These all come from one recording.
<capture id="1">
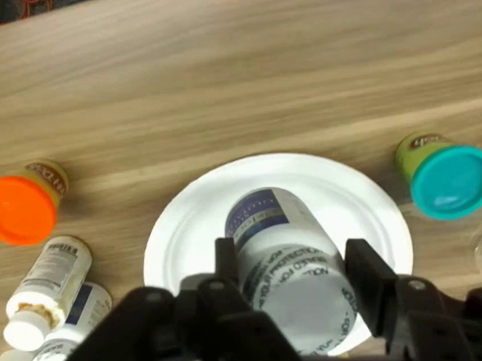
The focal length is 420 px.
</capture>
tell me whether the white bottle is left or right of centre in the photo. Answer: left
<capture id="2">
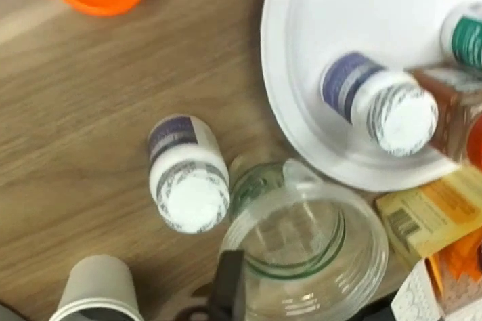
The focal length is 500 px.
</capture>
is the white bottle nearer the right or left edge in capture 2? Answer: right
